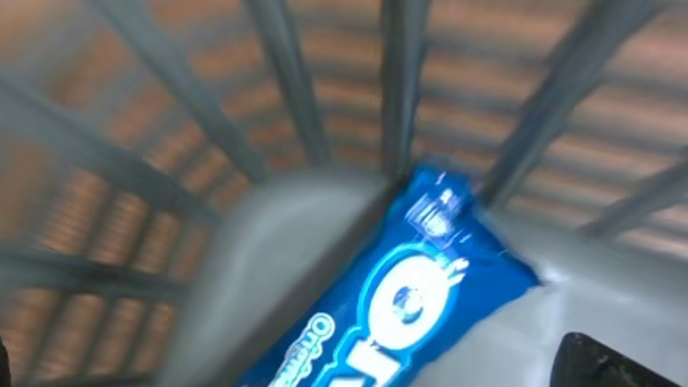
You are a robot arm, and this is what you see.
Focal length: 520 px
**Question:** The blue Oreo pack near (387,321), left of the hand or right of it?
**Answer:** Right.

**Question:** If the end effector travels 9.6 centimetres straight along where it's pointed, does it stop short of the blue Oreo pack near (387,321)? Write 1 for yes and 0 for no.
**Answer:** 0

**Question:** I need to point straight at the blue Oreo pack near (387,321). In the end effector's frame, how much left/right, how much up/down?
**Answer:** Right by 3.7 centimetres and down by 3.8 centimetres.

